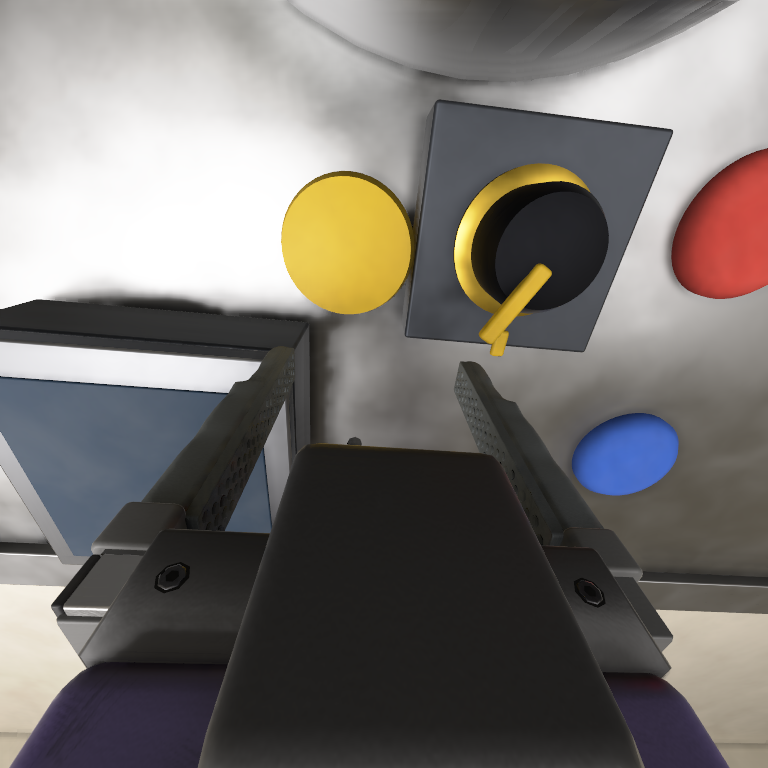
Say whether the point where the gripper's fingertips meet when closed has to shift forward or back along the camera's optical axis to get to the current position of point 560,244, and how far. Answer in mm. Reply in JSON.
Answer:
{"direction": "back", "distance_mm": 28}

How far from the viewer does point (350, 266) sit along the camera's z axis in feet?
0.553

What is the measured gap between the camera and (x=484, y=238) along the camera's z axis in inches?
5.92

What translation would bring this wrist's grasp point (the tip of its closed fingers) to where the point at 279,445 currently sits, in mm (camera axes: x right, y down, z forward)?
(-56, 42, 23)

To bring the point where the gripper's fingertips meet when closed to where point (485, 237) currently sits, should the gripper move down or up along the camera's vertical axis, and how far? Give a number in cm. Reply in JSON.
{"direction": "up", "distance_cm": 5.8}

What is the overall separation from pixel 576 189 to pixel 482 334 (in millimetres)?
68

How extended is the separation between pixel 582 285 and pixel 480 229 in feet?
0.173

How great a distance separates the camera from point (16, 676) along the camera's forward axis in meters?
2.179

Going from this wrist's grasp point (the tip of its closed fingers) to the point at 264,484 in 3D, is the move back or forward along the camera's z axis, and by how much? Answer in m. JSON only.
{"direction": "forward", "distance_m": 0.035}

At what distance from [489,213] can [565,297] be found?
5.2 centimetres

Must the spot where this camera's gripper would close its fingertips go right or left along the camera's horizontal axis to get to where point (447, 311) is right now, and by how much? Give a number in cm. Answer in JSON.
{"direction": "right", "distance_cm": 3.9}

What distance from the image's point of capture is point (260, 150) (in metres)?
0.177

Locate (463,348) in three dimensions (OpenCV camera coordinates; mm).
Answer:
(55, -24, 232)

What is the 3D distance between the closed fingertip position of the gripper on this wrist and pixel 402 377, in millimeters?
76

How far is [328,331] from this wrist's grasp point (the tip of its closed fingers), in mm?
71

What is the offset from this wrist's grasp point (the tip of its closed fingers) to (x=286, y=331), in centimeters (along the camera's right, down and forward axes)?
(-5.5, -2.4, 3.3)

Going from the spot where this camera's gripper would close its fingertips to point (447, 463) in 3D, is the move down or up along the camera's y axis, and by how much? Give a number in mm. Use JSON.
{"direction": "down", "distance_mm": 19}

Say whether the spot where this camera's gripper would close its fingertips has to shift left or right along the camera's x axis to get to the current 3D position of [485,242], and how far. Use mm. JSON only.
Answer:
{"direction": "right", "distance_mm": 49}

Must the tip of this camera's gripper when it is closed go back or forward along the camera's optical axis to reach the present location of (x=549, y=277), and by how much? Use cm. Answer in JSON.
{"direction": "back", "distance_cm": 2.3}

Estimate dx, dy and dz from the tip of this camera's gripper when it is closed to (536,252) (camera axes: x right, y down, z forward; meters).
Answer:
(0.068, -0.048, -0.026)
